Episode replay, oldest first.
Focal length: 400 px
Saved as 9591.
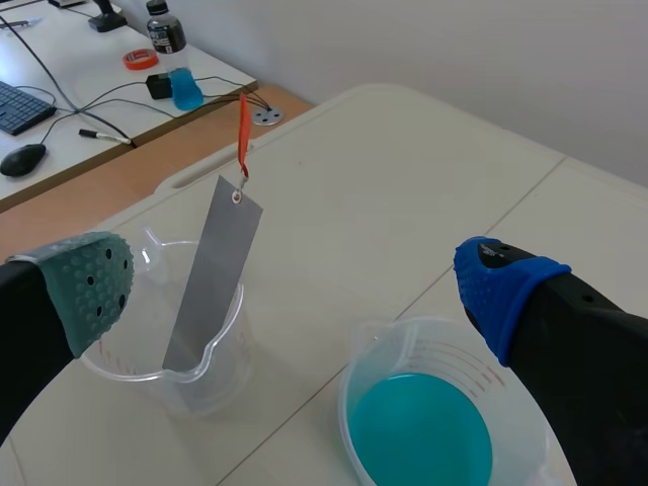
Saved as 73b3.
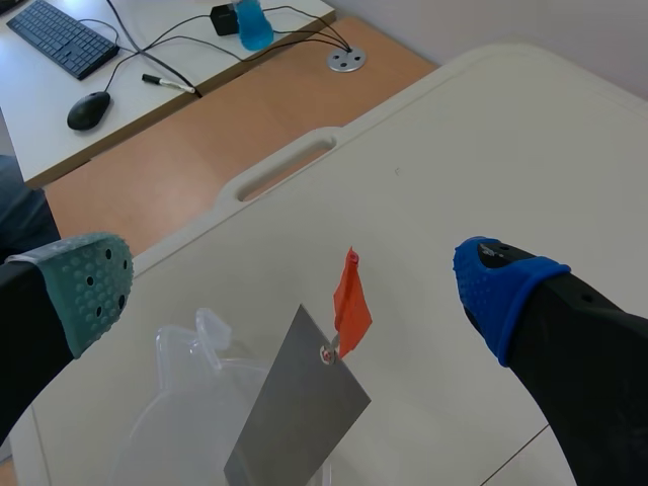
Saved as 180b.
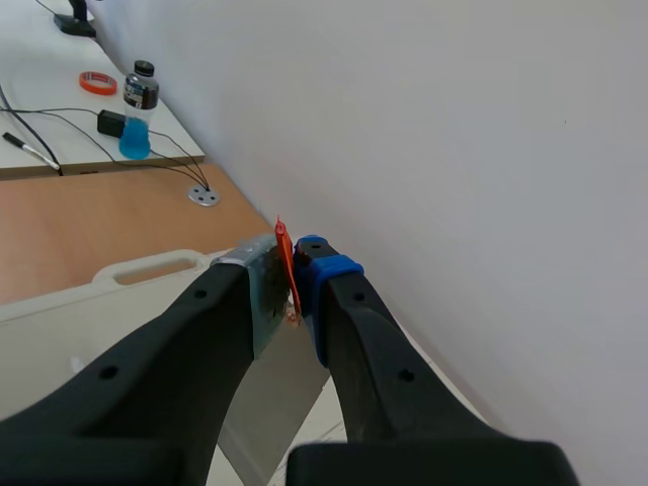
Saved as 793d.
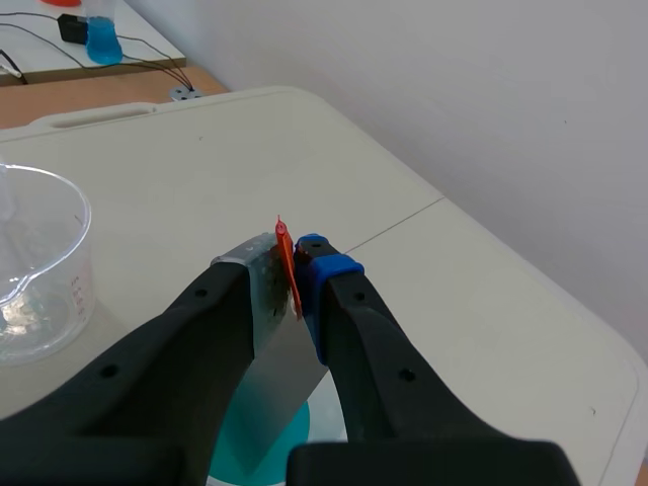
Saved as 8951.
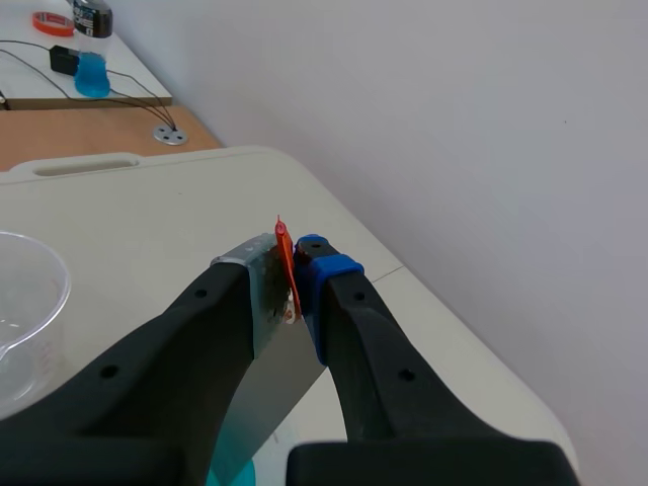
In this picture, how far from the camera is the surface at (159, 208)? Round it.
around 42 cm

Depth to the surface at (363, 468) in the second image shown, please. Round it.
around 23 cm

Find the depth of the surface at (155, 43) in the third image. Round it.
around 114 cm

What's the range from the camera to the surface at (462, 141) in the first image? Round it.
around 44 cm

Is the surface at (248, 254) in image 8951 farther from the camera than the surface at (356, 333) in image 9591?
nope

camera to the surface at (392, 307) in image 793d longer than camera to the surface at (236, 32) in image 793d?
nope

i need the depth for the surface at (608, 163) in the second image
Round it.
around 30 cm

